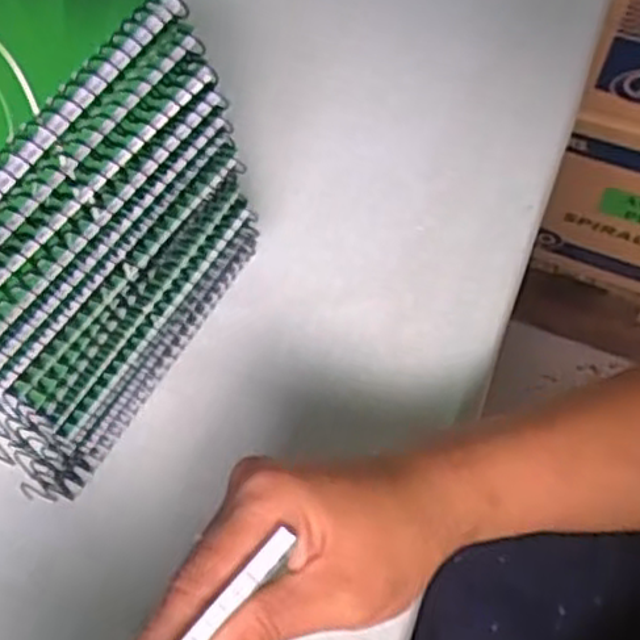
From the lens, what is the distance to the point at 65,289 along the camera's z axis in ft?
0.950

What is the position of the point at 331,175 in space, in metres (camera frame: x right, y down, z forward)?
(0.006, -0.077, 0.460)

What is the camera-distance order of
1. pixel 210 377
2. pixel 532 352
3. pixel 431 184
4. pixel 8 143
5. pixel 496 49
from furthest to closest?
pixel 532 352 > pixel 496 49 > pixel 431 184 > pixel 210 377 > pixel 8 143

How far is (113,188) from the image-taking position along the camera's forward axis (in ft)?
0.947

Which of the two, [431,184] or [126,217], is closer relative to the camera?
[126,217]

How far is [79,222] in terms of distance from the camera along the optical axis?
0.925 feet

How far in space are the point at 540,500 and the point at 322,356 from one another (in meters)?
0.117

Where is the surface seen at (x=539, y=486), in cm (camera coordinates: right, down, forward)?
(8.0, 6.1, 33.9)

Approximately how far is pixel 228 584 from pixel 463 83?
32.1cm

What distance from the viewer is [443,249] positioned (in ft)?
1.425

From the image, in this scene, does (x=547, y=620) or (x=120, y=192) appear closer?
(x=120, y=192)

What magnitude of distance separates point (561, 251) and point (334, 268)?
29.59 inches

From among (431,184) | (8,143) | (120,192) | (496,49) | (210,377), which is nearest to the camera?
(8,143)

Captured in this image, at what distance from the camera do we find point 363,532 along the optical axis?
0.992 feet

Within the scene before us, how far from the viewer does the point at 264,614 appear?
30.1cm

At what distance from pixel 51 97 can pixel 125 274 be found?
0.253 ft

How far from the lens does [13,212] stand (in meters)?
0.261

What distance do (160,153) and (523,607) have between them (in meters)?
0.320

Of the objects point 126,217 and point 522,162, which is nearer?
point 126,217

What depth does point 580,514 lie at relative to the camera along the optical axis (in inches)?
13.78

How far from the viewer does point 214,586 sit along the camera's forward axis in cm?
28.7

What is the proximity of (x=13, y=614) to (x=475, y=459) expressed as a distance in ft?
0.638

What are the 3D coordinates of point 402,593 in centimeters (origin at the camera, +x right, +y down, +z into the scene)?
(2.7, 9.3, 31.3)
